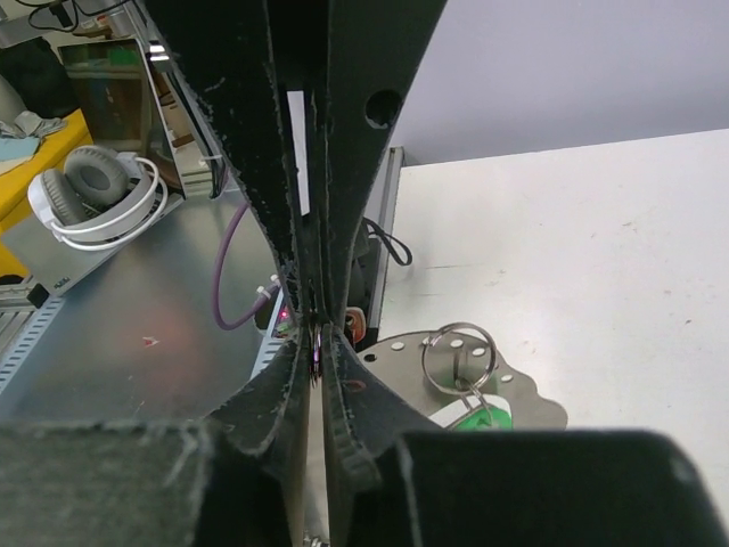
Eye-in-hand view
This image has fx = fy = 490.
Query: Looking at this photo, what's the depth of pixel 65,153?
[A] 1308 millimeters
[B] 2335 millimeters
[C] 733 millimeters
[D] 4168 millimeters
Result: B
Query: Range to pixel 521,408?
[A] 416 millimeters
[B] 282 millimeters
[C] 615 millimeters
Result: A
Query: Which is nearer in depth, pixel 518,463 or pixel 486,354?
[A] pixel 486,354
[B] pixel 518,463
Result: B
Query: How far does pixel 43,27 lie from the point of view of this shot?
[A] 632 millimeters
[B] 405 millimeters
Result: A
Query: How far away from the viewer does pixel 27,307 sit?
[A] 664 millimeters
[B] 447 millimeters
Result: A
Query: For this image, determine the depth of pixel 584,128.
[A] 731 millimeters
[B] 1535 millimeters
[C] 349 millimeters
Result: A
